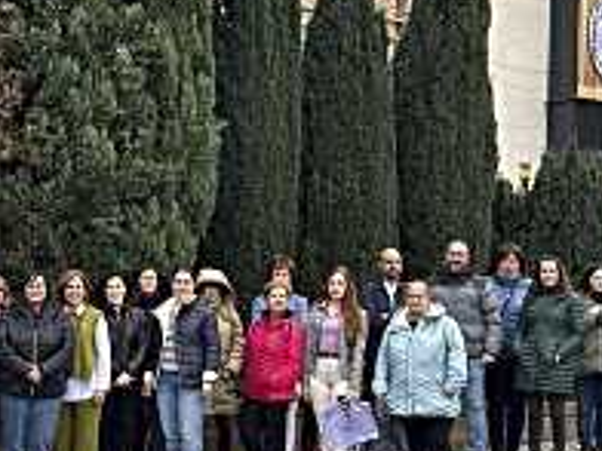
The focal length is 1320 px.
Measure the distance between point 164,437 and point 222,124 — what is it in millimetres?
2930

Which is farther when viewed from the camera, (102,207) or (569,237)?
(569,237)

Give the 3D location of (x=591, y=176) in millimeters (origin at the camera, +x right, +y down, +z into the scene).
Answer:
(3150, -533, 15020)

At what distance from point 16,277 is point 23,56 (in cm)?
177

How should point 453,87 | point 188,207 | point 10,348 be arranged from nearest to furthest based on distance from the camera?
point 10,348 < point 188,207 < point 453,87

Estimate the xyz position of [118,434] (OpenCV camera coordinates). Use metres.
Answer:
(-1.38, 1.57, 9.81)

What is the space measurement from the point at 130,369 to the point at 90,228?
131 cm

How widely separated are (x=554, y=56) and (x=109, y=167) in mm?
18699

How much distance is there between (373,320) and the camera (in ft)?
36.0

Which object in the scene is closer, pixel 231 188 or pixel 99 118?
pixel 99 118

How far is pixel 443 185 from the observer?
47.0 ft

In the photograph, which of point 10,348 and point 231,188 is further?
point 231,188

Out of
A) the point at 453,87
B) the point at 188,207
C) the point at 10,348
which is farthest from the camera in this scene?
the point at 453,87

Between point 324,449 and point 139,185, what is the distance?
2.53 metres

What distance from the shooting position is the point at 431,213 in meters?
14.3

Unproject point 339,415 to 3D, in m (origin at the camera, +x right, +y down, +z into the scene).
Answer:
(0.27, 1.41, 9.84)

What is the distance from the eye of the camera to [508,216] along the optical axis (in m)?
15.7

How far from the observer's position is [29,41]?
1034 centimetres

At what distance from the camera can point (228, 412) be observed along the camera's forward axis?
10.4m

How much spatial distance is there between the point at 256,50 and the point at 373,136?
1.60m

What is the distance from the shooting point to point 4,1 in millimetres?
10412

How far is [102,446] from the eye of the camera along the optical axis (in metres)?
9.83

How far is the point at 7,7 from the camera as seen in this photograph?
1037 centimetres
